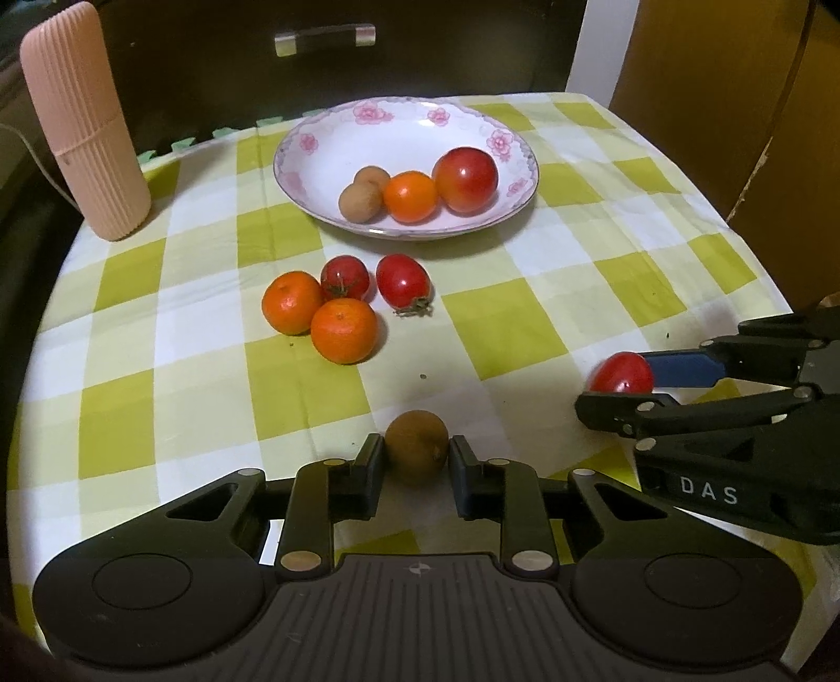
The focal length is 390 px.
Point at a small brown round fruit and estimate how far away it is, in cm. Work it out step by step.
Position in the image: (415, 436)
Opposite edges: (408, 411), (427, 482)
Span in the image = sqrt((427 - 408)^2 + (482 - 411)^2) = 73 px
Real span ≈ 2.9 cm
Distance = focal length * real span / span in the image = 390 * 2.9 / 73 = 15.5 cm
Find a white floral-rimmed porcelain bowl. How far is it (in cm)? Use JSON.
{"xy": [392, 134], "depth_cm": 28.7}
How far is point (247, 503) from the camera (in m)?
0.078
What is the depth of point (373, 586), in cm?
5.5
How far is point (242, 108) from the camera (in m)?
0.298
